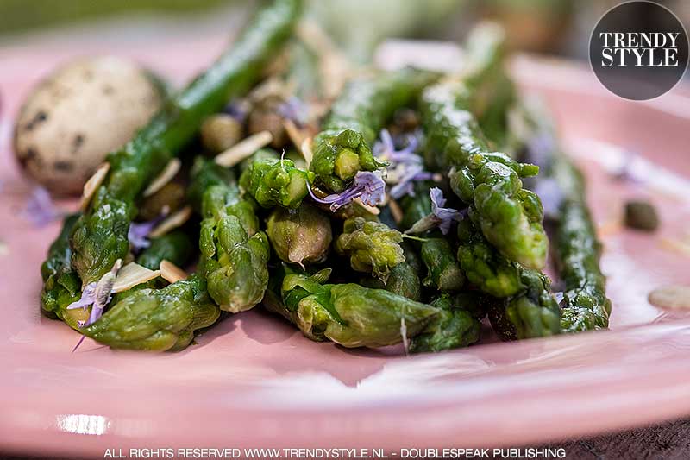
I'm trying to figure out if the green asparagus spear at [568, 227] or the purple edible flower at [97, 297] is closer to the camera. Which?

The purple edible flower, I think.

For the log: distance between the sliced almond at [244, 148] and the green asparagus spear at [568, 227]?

The distance is about 0.070 metres.

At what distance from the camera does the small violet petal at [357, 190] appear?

The camera is 0.167 metres from the small violet petal at [357, 190].

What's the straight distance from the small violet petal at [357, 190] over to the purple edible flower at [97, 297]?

It's about 0.049 metres.

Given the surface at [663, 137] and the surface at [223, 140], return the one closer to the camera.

The surface at [223, 140], I think.

